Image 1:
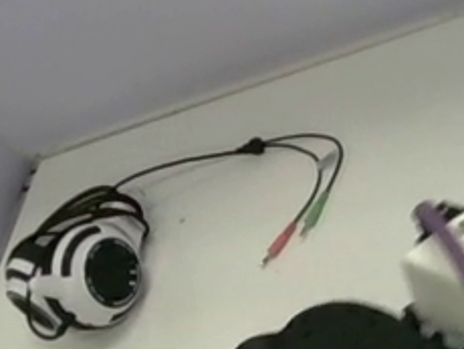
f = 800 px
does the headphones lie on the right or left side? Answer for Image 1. left
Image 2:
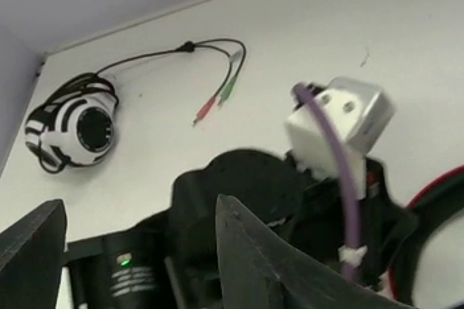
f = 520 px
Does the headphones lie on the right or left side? left
